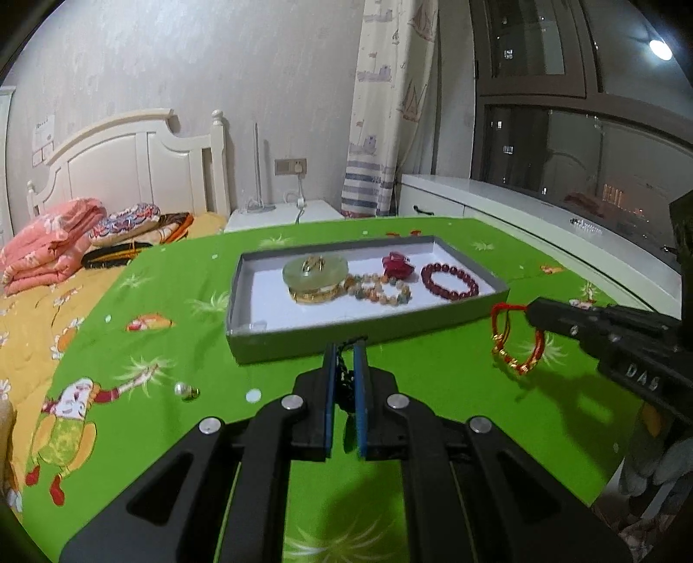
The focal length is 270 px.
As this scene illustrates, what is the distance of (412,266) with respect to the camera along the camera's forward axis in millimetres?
326

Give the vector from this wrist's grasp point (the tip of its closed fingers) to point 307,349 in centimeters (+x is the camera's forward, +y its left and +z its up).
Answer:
(8.4, 3.1, -1.8)

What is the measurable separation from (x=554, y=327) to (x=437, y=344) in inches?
4.72

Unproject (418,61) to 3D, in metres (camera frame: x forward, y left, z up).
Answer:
(0.713, -0.272, 0.837)

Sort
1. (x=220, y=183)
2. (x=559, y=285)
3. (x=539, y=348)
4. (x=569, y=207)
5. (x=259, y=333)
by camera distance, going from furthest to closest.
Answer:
1. (x=220, y=183)
2. (x=569, y=207)
3. (x=559, y=285)
4. (x=259, y=333)
5. (x=539, y=348)

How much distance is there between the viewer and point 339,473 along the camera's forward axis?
13.2cm

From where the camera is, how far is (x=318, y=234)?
0.482 m

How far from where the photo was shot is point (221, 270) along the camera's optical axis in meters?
0.354

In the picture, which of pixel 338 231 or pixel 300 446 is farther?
pixel 338 231

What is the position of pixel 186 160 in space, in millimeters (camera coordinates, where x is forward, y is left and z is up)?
(1090, 817, 638)

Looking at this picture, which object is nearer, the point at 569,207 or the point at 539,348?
the point at 539,348

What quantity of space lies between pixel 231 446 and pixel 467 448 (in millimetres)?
71

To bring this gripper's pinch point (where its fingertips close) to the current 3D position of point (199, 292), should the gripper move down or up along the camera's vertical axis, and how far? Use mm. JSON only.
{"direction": "up", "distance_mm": 26}

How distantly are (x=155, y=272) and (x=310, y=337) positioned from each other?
316 mm

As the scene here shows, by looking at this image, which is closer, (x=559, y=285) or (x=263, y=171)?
(x=559, y=285)

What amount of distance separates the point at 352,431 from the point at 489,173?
1.261 metres

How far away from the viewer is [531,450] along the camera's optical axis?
0.127 m

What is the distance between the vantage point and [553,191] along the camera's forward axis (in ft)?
2.496

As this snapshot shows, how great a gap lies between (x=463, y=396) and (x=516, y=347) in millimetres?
94

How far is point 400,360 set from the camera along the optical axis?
217 millimetres

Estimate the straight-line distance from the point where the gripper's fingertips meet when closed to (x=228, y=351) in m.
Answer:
0.140

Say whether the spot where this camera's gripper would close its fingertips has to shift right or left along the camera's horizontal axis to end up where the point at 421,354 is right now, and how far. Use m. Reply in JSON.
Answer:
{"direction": "right", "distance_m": 0.066}

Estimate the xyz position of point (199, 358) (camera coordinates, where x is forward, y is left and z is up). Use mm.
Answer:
(207, 130, -66)

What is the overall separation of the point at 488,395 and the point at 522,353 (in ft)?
0.241

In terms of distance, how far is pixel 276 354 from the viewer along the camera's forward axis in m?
0.209

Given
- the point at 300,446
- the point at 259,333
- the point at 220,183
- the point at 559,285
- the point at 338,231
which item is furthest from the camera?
the point at 220,183

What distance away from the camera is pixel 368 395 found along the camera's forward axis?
8.4 cm
